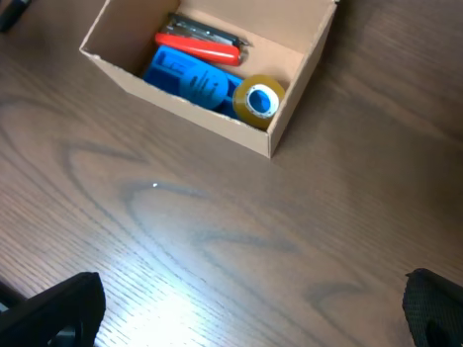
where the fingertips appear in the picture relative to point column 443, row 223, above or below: below
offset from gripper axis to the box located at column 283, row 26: 3 centimetres to the right, 8 centimetres up
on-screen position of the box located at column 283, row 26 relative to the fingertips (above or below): above
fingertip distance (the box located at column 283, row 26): 31 centimetres
